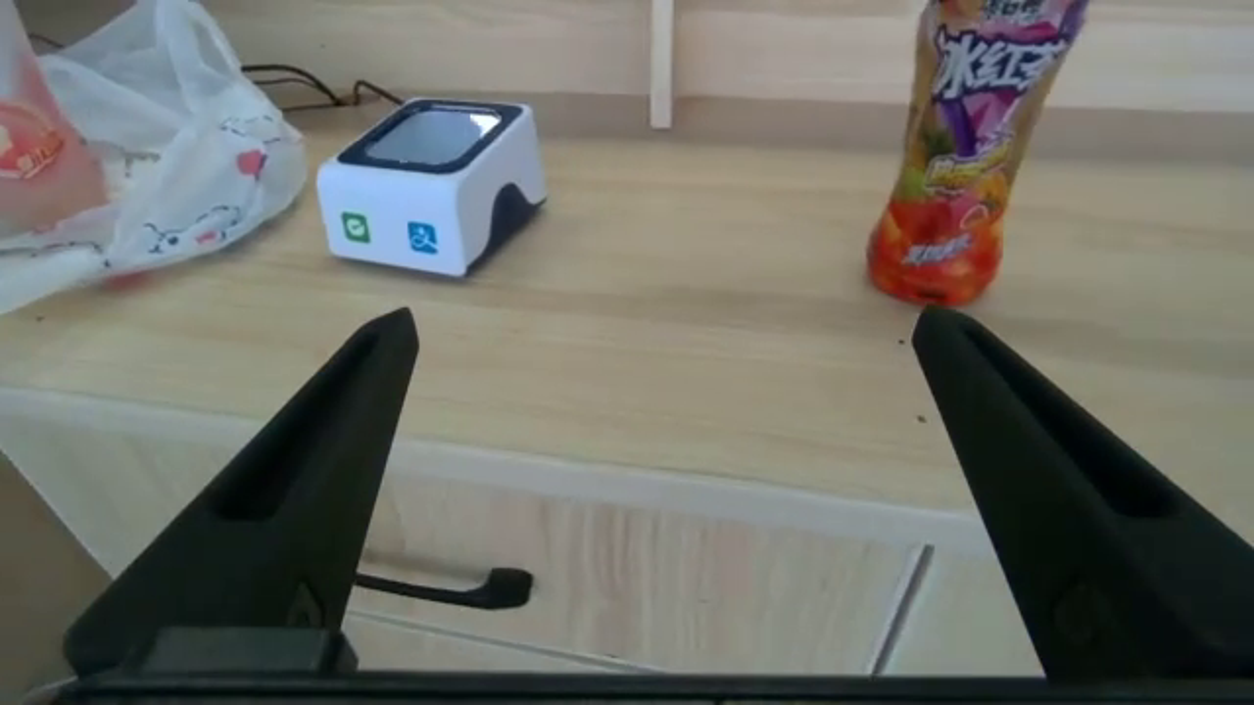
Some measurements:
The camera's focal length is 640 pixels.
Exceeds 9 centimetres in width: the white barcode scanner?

yes

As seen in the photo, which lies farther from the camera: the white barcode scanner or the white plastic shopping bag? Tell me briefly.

The more distant is the white plastic shopping bag.

